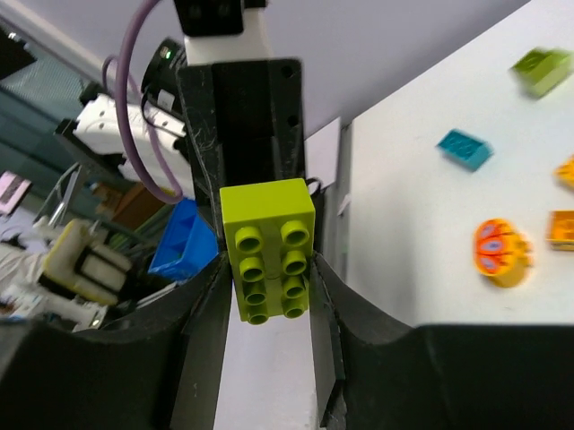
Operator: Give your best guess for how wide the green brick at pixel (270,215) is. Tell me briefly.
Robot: Around 30 millimeters across.
